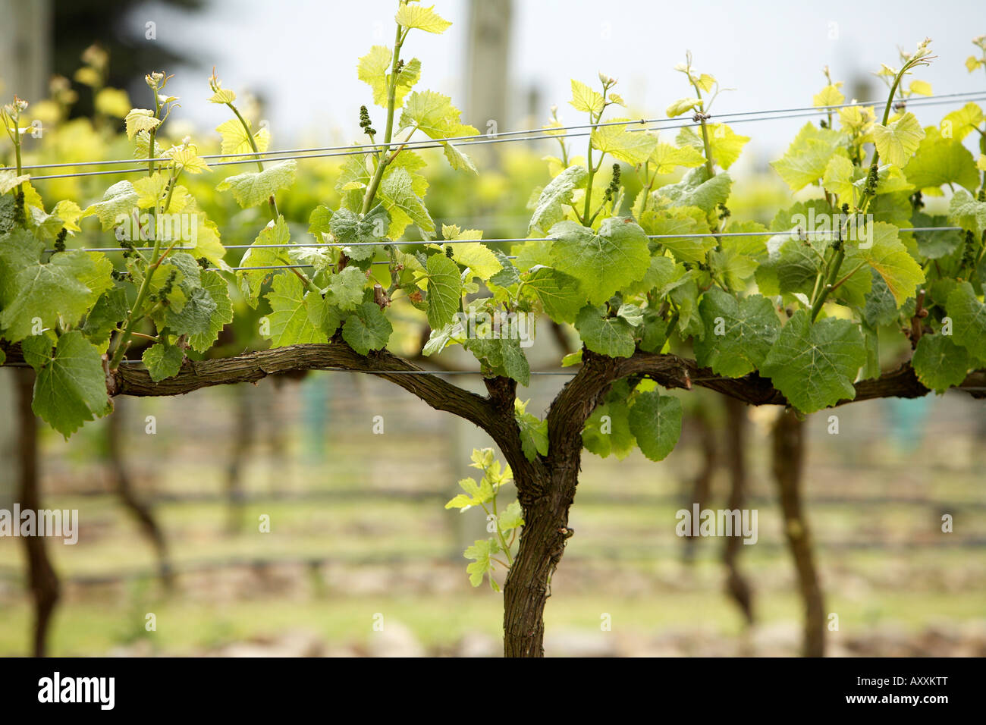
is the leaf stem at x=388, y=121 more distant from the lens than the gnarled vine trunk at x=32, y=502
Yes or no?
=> no
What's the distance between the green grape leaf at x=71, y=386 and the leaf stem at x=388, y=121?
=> 0.39m
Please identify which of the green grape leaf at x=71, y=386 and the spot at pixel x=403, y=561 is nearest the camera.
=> the green grape leaf at x=71, y=386
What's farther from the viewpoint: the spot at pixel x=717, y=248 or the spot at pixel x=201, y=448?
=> the spot at pixel x=201, y=448
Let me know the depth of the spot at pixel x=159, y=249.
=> 1.18m
